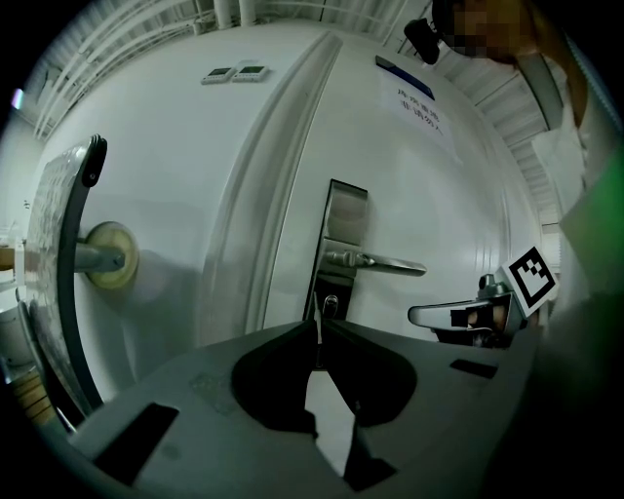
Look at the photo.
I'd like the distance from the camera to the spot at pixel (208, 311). 7.7 inches
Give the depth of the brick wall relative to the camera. not in this picture
